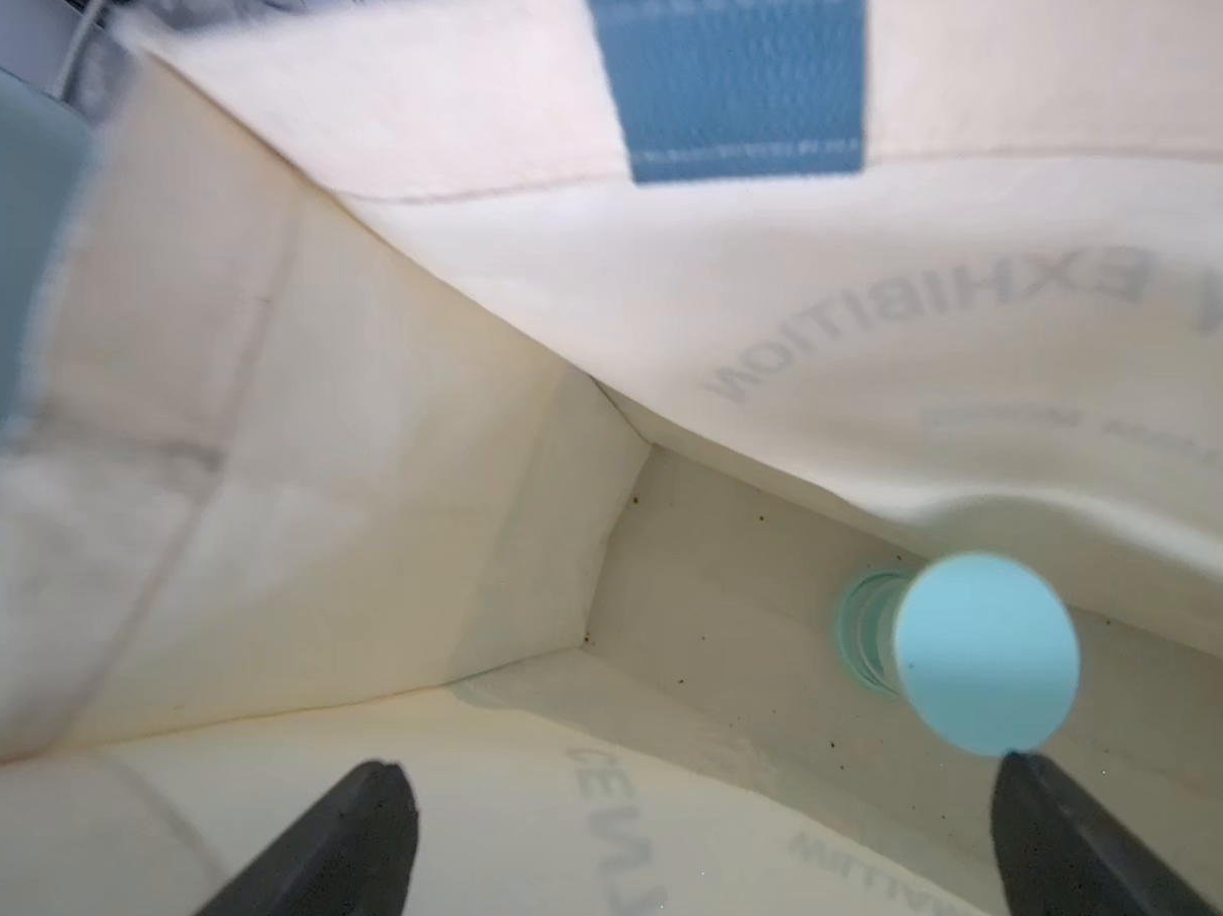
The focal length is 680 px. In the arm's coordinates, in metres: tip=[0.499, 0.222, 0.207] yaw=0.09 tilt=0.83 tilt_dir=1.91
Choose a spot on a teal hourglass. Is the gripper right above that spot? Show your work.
Teal hourglass: at (984, 665)
Where the gripper would land: (827, 706)
Error right in the picture: about 0.048 m
Error up in the picture: about 0.015 m
Picture right, in the arm's axes = (cos(yaw), sin(yaw)) = (cos(0.09), sin(0.09)) = (0.996, 0.090)
Picture up, in the arm's axes = (-sin(yaw), cos(yaw)) = (-0.090, 0.996)
Move = error right * picture right + error up * picture up = 0.048 * (0.996, 0.090) + 0.015 * (-0.090, 0.996) = (0.046, 0.019) m
Target = tip + move = (0.499, 0.222) + (0.046, 0.019) = (0.545, 0.241) m
Distance to move = sqrt(0.046^2 + 0.019^2) = 0.050 m
Lined up (within 0.02 m)? 0.050 >= 0.02, so no
